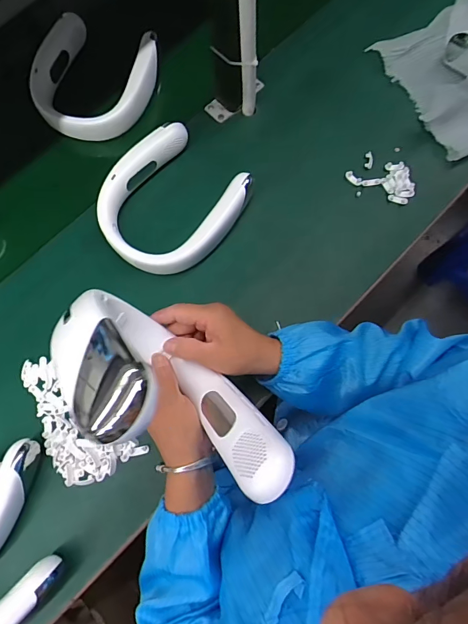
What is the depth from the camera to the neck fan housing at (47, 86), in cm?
66.5
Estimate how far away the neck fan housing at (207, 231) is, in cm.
58.1
